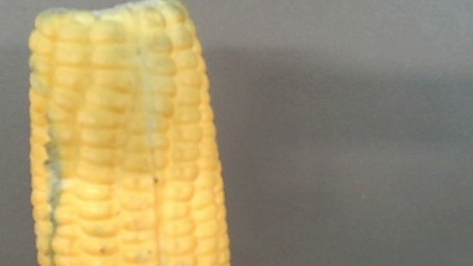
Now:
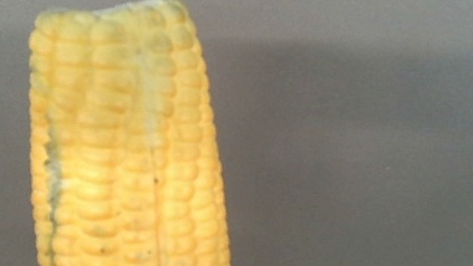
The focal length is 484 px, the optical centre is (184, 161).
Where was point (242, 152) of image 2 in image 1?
hidden
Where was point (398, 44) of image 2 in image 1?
[367, 72]
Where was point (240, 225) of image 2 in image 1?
hidden
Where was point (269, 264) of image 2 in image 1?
out of view
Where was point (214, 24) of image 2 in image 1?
hidden
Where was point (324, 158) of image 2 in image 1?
[297, 188]
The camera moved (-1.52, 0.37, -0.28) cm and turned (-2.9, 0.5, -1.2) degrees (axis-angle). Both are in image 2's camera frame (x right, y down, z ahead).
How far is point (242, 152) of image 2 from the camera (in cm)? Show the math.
In image 1: hidden, so can't triangulate
Estimated depth ≈ 22.1 cm
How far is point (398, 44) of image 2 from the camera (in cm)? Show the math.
In image 1: (367, 72)
Lens distortion: small
Without the rotation = (367, 72) rotated by (2.9, -0.5, 1.2) degrees = (366, 51)
Parallax in x = 366 - 398 = -32 px
Pixels from centre = 366 - 184 = 182 px
Depth = (focal length × move right - pixels from centre × move ahead) / parallax = (484 × (-1.52) - 182 × (-0.28)) / (-32) = (-735.68 - (-50.96)) / (-32) = -684.72 / (-32) = 21.4 cm
